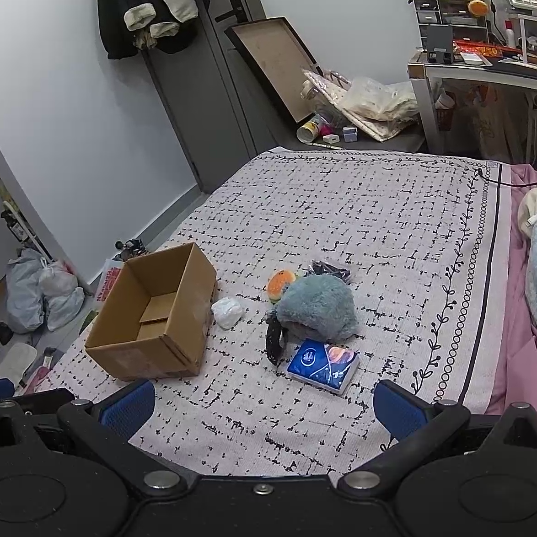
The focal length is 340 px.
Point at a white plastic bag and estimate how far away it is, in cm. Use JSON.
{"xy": [228, 312], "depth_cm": 52.3}
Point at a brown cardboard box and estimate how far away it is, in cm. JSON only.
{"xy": [152, 322], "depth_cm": 59.6}
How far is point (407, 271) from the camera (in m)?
0.466
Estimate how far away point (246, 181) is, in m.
0.870
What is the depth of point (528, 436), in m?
0.063
